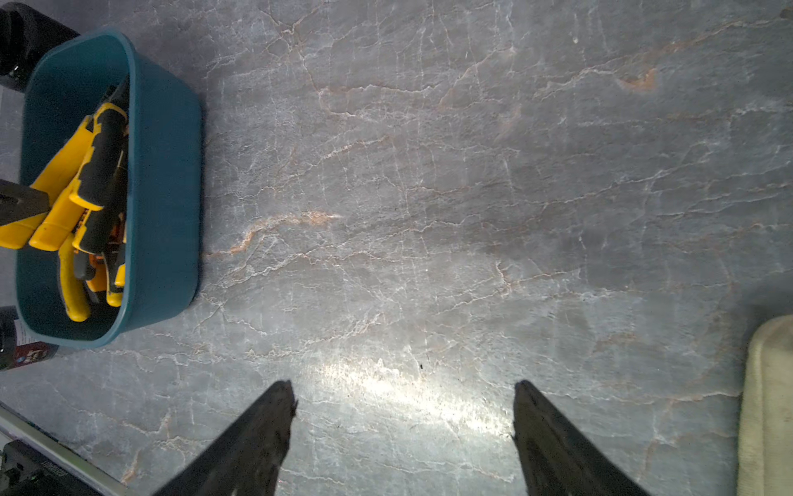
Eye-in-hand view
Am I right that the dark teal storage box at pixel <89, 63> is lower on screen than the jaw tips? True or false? False
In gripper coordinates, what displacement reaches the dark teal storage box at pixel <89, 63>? Left by 29.4 centimetres, then up by 11.1 centimetres, then forward by 23.8 centimetres
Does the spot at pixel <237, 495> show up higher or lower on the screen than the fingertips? Lower
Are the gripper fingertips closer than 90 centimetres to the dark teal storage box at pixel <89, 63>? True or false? True
